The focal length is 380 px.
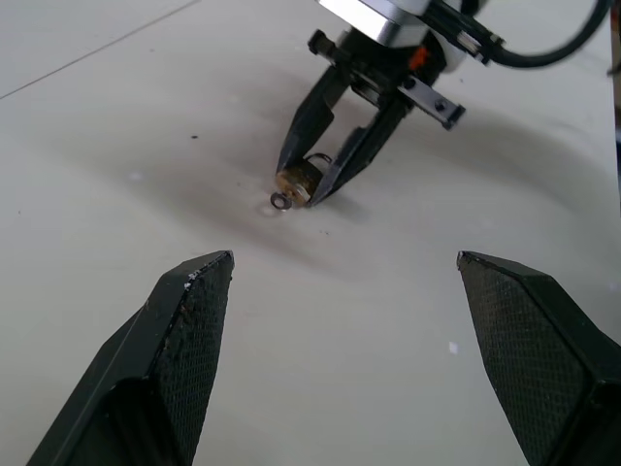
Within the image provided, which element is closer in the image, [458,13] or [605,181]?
[458,13]

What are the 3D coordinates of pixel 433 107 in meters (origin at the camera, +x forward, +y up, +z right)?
(0.184, 0.063, 0.059)

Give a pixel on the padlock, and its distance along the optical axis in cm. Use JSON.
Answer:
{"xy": [298, 181], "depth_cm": 22.0}

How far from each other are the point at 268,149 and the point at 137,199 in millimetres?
85

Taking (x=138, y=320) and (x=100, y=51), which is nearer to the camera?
(x=138, y=320)

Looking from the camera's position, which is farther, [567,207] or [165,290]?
[567,207]

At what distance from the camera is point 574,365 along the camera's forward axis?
60 millimetres

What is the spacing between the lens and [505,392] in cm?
7.8

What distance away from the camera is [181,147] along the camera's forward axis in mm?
231

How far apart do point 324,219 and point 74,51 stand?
217 millimetres

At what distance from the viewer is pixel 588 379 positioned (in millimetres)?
58

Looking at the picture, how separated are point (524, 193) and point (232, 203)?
0.203m

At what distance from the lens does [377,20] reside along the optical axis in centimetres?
15.5

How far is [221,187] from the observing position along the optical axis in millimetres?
220

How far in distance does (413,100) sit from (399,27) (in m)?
0.039

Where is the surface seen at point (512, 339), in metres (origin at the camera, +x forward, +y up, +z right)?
(0.076, -0.021, 0.041)

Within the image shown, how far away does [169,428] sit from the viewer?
62 millimetres

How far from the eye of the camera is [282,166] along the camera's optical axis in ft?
0.735
